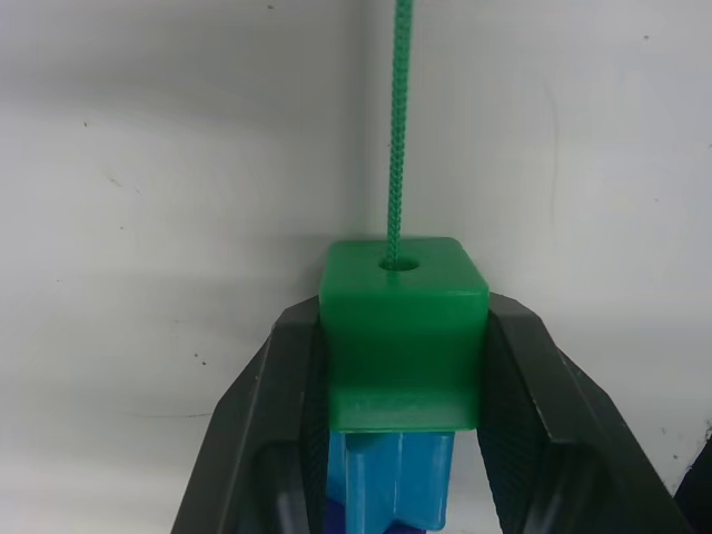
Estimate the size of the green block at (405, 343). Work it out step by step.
Actual span: about 3.7 cm
Edges: (403, 242), (407, 431)
Span in pixels = sqrt((407 - 403)^2 + (431 - 242)^2) = 189 px
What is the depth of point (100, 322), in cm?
10.7
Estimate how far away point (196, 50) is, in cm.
8.0
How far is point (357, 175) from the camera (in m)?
0.088
